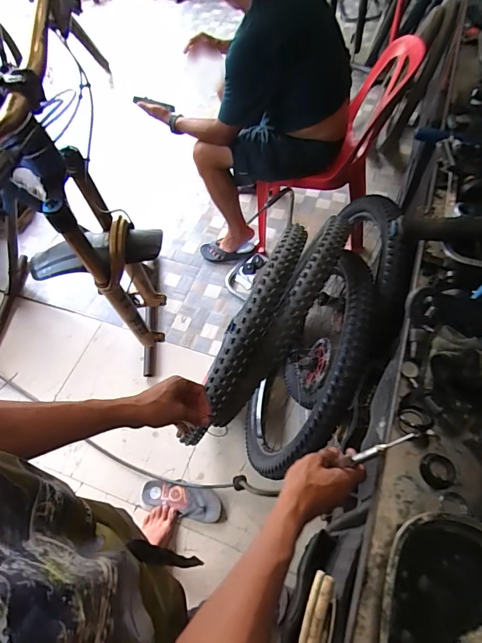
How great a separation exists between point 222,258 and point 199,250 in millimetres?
124

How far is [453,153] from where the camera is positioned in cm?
67.5

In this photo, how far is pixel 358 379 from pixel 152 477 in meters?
0.867

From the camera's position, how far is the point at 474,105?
88.0 centimetres

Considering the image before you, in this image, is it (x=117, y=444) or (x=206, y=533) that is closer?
(x=206, y=533)

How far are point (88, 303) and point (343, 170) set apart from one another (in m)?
1.205

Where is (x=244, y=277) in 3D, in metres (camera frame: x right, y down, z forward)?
(0.015, -0.198, 1.767)

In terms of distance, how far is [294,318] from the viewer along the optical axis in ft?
2.918

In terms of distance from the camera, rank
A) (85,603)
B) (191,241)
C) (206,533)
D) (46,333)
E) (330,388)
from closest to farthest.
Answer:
1. (85,603)
2. (330,388)
3. (206,533)
4. (46,333)
5. (191,241)

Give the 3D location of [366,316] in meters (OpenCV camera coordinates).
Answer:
(0.284, -0.012, 0.892)

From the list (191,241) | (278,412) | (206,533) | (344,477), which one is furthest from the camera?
(191,241)

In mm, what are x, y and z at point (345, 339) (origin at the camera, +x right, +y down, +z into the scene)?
(236, 40, 884)

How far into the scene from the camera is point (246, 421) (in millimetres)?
1407

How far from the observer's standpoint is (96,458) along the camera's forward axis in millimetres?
1405

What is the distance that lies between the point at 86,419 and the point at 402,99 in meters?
2.061

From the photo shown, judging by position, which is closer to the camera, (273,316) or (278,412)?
(273,316)

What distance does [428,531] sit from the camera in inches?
19.28

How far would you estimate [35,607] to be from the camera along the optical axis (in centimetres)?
24.1

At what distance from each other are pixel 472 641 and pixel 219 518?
0.976 metres

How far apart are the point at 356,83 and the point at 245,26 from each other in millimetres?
1621

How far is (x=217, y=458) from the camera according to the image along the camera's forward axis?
1410 mm

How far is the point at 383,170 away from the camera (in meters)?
2.112
